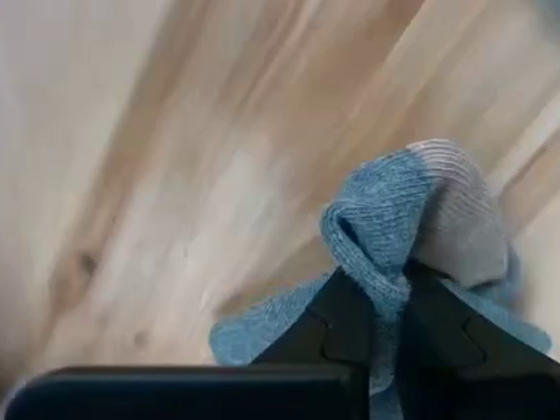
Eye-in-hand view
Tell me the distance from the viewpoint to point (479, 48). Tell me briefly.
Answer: 90 mm from the camera.
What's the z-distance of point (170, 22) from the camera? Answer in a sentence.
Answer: It's 92 mm away.
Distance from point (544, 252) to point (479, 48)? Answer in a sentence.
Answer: I'd say 62 mm.
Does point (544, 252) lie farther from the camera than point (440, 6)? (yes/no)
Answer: yes
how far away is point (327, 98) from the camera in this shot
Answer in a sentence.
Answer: The depth is 98 mm.
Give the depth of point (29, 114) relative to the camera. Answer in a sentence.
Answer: The depth is 104 mm.
